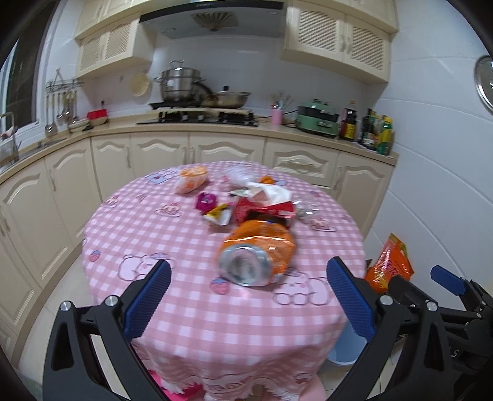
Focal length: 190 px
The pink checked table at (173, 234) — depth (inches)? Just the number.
11.4

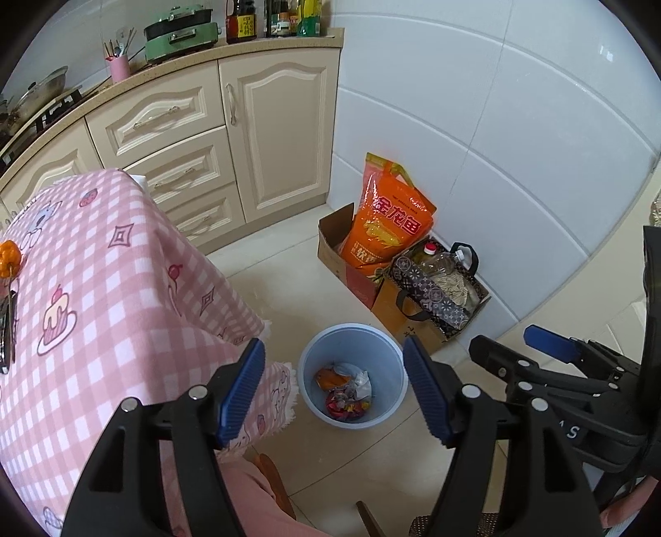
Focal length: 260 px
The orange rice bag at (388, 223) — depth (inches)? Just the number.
30.5

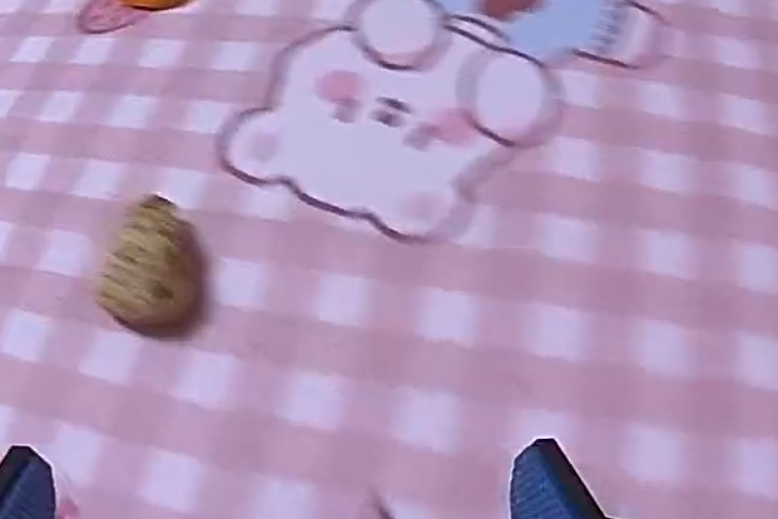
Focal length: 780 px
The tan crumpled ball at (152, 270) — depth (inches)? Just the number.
6.5

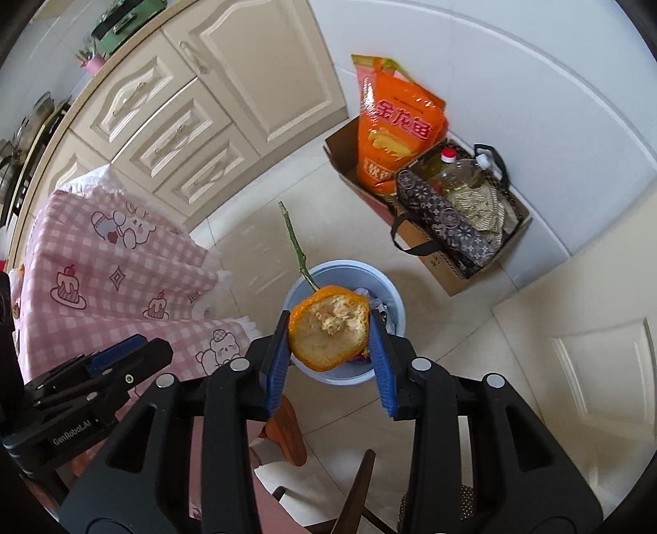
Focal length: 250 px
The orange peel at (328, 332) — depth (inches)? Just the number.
4.3

